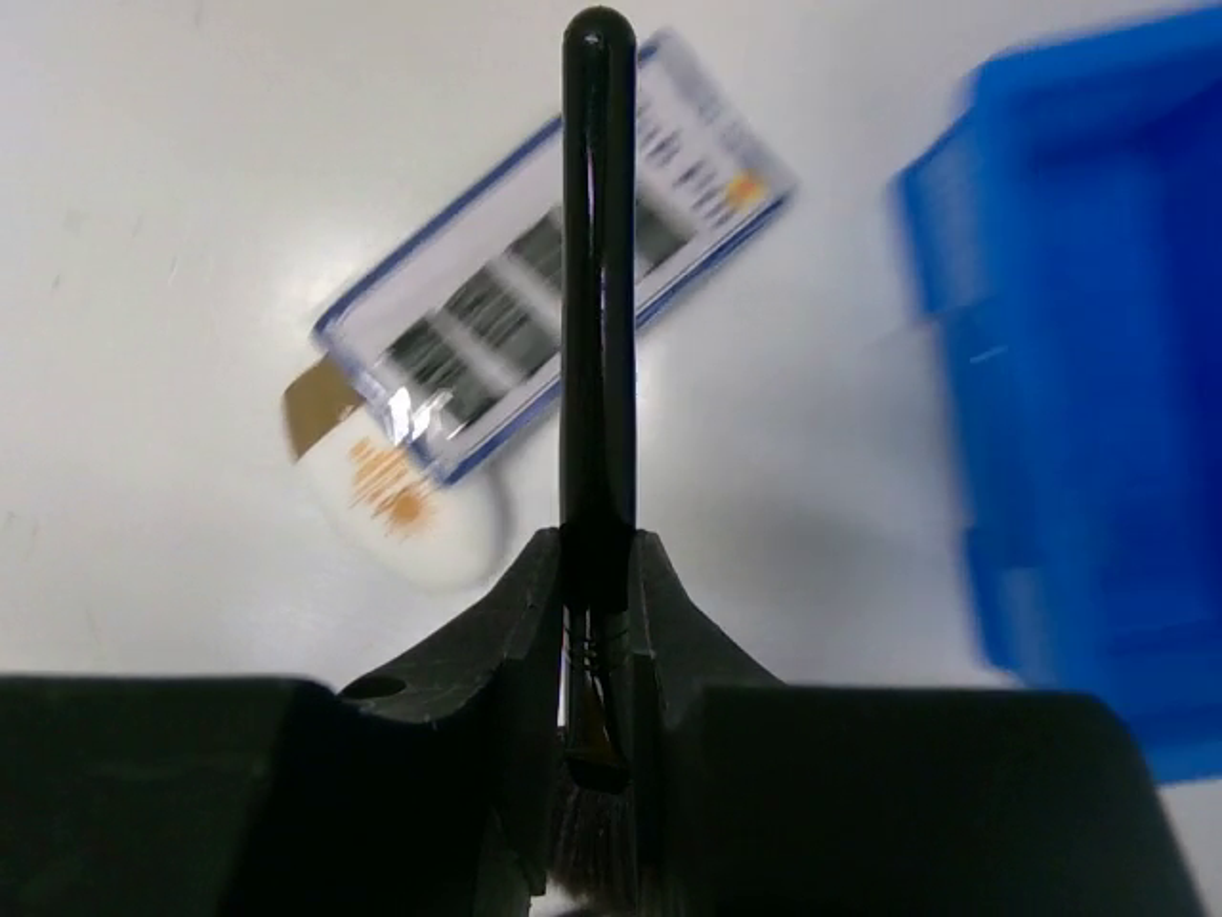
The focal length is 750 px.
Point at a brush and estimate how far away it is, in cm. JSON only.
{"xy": [592, 810], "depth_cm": 11.9}
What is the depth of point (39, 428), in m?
0.300
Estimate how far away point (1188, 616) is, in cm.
27.3
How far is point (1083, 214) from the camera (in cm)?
26.6
